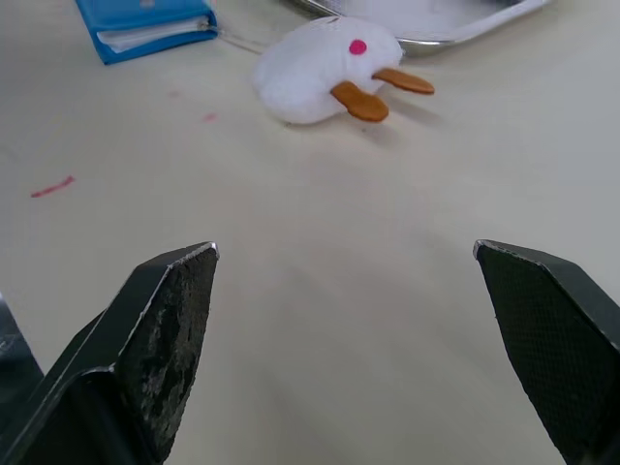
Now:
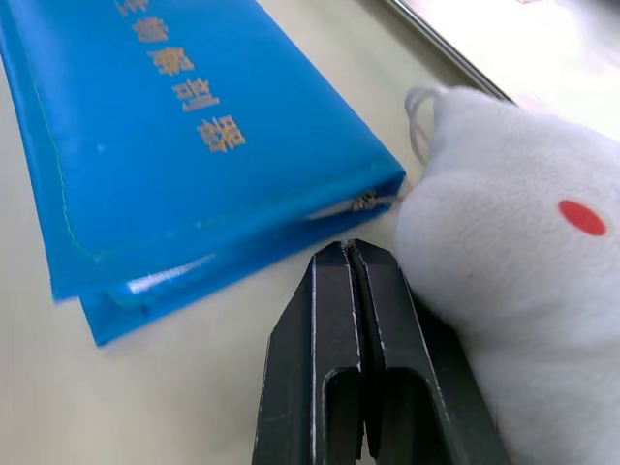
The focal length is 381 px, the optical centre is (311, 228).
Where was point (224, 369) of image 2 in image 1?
[241, 135]
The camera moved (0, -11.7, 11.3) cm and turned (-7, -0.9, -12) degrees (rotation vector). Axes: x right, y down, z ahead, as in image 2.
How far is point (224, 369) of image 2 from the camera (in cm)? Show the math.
Match in image 1: (241, 135)
Lens distortion: small
Without the rotation = (241, 135) rotated by (7, 0.9, 12) degrees = (271, 72)
Shift in y = 72 − 369 = -297 px
Pixels from centre = 72 − 228 = -156 px
Depth = (focal length × move down − pixels from centre × move ahead) ÷ shift = (381 × (-11.7) − (-156) × 11.3) ÷ (-297) = (-4457.7 − (-1762.8)) ÷ (-297) = -2694.9 ÷ (-297) = 9.1 cm
